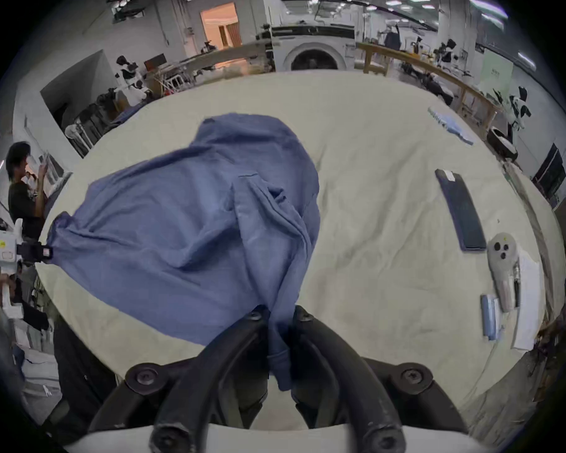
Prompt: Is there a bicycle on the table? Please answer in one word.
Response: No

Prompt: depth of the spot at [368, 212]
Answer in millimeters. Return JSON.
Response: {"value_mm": 225}

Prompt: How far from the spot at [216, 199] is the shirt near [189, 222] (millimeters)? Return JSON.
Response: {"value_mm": 44}

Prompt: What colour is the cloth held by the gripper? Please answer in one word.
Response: Blue

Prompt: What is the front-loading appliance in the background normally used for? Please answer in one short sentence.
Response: It is normally used for washing or drying laundry.

